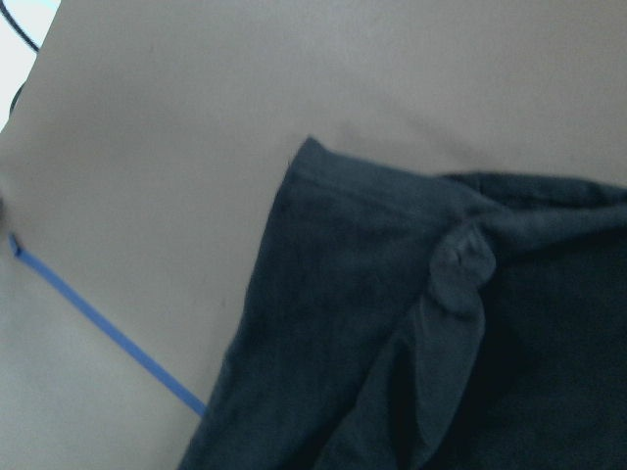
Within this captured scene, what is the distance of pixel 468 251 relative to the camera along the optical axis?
233 millimetres

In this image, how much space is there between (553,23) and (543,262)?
121mm

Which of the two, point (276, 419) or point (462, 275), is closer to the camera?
point (462, 275)

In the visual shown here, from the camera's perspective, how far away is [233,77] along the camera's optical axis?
27.9cm

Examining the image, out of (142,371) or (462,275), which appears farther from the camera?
(142,371)

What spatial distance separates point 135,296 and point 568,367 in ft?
0.884

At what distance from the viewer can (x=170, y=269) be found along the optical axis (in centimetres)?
30.5

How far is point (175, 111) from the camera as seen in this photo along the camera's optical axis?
0.293 m

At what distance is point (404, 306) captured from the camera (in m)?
0.251

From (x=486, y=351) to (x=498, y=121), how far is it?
0.401ft

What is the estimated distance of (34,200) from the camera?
33.2 cm

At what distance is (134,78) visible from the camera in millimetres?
298

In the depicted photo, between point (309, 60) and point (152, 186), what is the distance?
132mm

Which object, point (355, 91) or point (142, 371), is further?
point (142, 371)

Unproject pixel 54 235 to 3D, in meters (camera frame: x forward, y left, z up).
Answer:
(0.331, 0.190, -0.001)

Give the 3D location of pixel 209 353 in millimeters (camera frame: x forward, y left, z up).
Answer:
(303, 71, -81)

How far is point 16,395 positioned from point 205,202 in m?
0.233

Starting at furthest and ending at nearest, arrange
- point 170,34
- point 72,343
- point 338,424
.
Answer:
point 72,343 → point 170,34 → point 338,424

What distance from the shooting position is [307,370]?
0.273 m

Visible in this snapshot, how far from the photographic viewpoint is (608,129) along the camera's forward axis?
225 mm

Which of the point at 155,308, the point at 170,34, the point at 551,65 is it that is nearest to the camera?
the point at 551,65

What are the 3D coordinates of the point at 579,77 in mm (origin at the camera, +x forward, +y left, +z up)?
(226, -133, 78)

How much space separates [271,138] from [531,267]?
0.163 metres
